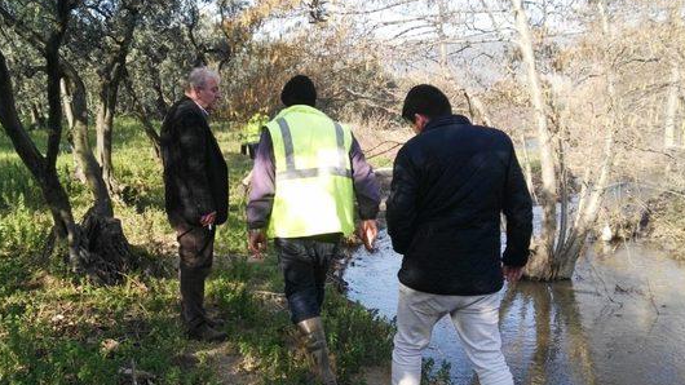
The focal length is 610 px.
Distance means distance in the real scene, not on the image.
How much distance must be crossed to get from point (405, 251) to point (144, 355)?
231 centimetres

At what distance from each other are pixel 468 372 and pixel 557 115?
5996 mm

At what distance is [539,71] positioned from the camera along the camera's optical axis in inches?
432

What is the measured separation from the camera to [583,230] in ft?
36.2

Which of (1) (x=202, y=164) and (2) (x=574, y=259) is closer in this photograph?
(1) (x=202, y=164)

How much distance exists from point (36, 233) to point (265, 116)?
1210cm

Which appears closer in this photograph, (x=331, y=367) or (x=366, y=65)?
(x=331, y=367)

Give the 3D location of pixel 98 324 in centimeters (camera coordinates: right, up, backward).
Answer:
(-210, -114, -518)

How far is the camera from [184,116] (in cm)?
466

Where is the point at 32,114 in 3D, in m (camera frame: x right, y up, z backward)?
(-16.32, 4.12, -31.54)

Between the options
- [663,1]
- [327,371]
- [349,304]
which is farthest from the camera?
[663,1]

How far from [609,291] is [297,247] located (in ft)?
27.6

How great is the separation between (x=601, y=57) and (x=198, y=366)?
8.42m

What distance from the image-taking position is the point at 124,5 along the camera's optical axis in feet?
30.4

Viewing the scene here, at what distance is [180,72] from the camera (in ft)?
64.1

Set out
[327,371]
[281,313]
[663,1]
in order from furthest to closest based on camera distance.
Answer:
1. [663,1]
2. [281,313]
3. [327,371]

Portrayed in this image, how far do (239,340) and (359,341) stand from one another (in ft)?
3.45

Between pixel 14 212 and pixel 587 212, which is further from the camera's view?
pixel 587 212

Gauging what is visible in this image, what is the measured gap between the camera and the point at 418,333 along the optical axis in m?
3.66

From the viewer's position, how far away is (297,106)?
4.12m

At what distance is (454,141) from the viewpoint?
132 inches

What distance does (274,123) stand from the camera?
4005mm

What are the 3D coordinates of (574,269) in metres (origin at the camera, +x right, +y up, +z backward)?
(4.50, -1.49, -11.90)
